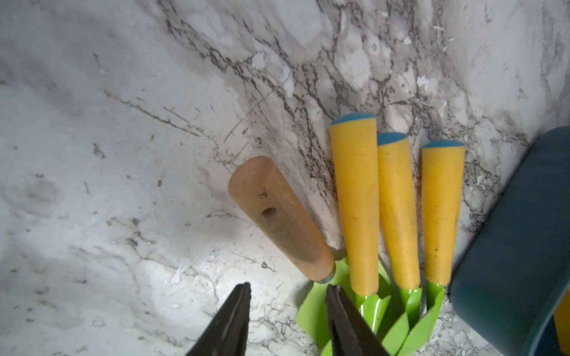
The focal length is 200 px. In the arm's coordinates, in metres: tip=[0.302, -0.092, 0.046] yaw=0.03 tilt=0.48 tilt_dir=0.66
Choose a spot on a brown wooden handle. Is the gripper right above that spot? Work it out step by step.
Brown wooden handle: pixel (266, 197)
Where the gripper would land: (265, 255)
Offset right in the picture ≈ -0.011 m
Offset up in the picture ≈ 0.047 m
Picture right, in the arm's axes = (cos(yaw), sin(yaw)) = (cos(0.03), sin(0.03)) = (1.000, 0.030)
Picture up, in the arm's axes = (-sin(yaw), cos(yaw)) = (-0.030, 1.000)
Move = offset right × picture right + offset up × picture up = -0.011 × (1.000, 0.030) + 0.047 × (-0.030, 1.000) = (-0.012, 0.047) m
Target = tip + move = (0.302, -0.092) + (-0.012, 0.047) = (0.290, -0.045) m
Distance to move = √((-0.012)² + 0.047²) = 0.049 m
Lined up (within 0.02 m)? 0.049 ≥ 0.02, so no
